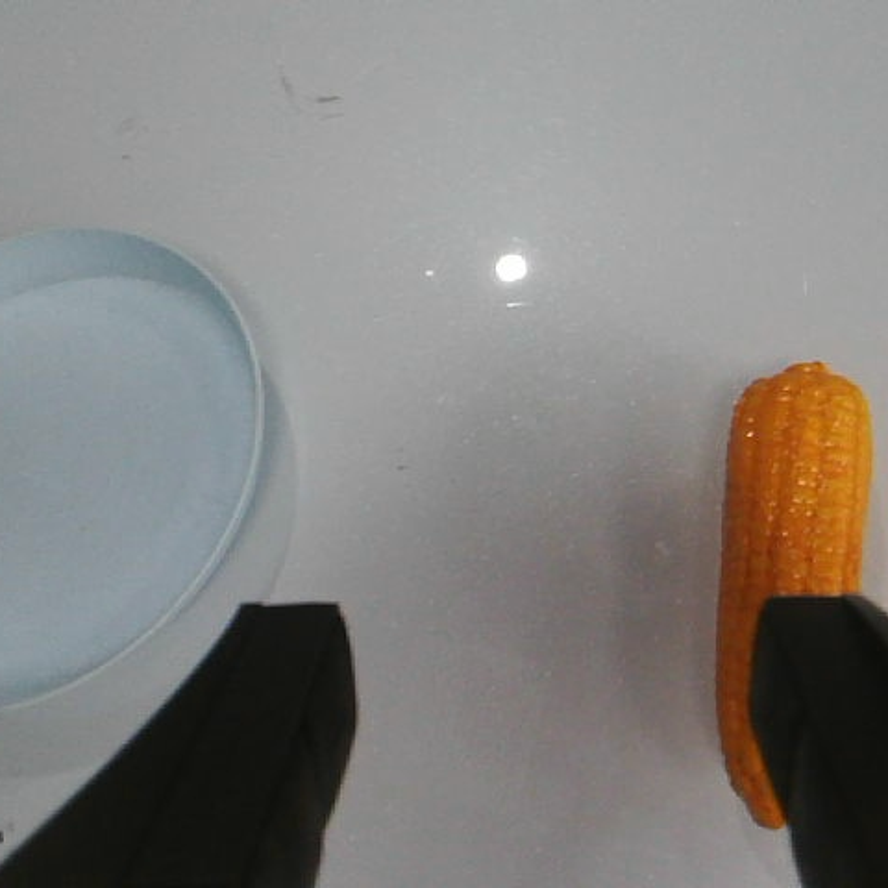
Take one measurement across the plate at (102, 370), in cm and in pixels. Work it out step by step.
Physical span ≈ 17.4 cm
Opposite edges: (103, 232), (103, 663)
Span in the image = 663 - 232 = 431 px
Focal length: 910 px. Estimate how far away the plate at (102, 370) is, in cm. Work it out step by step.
Depth = focal length * physical span / span in the image = 910 * 17.4 / 431 = 36.7 cm
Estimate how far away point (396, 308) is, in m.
0.36
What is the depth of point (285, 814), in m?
0.09
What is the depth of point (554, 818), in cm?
29.1
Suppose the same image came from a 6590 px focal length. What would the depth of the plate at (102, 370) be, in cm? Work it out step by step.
Depth = focal length * physical span / span in the image = 6590 * 17.4 / 431 = 266.0 cm
